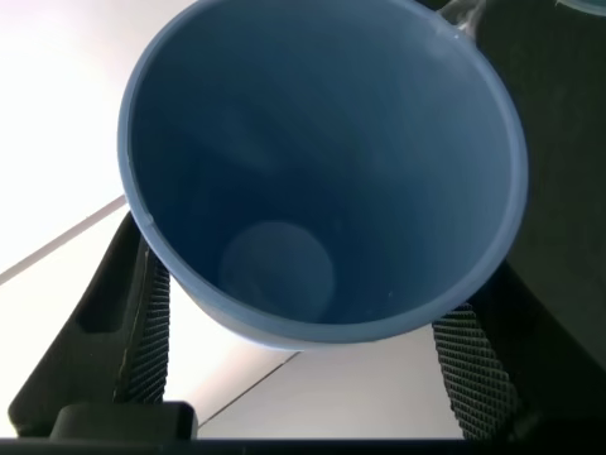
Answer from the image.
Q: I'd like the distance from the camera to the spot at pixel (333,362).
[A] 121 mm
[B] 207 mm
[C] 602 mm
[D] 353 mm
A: [C] 602 mm
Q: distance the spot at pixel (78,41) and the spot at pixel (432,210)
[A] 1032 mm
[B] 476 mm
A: [B] 476 mm
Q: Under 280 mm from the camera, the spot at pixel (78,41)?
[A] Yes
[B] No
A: [B] No
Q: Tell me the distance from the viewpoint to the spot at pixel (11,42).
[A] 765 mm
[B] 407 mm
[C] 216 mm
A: [B] 407 mm
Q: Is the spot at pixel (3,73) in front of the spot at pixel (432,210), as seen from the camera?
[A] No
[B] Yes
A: [A] No
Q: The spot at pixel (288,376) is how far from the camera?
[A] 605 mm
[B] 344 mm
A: [A] 605 mm
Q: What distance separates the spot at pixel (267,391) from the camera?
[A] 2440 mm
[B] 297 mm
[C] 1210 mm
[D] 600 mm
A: [D] 600 mm
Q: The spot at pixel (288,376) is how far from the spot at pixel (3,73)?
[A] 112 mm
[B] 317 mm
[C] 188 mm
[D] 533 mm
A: [D] 533 mm
